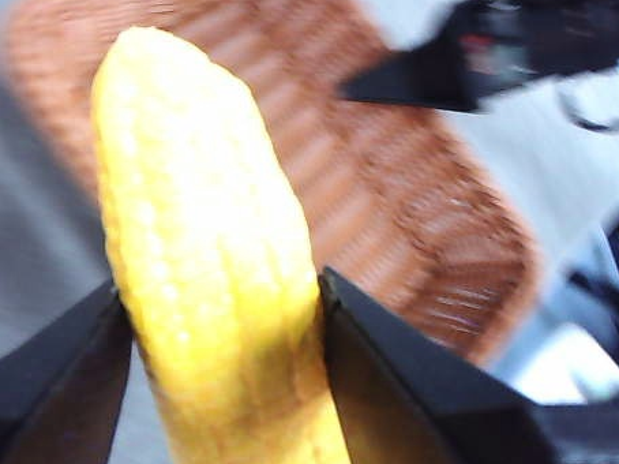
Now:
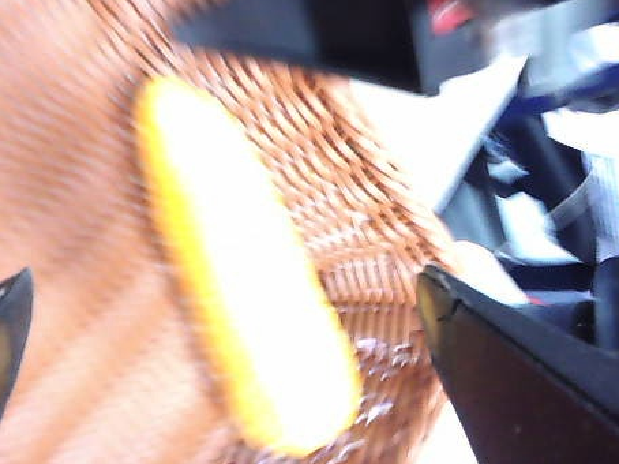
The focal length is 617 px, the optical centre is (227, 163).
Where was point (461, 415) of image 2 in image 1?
on the gripper
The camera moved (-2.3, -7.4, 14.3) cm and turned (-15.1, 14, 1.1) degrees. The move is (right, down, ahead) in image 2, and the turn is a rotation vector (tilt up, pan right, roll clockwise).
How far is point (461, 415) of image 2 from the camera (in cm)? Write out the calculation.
Same point in image 1: it moves with the camera, so can't triangulate
Depth by eye ≈ 11.2 cm
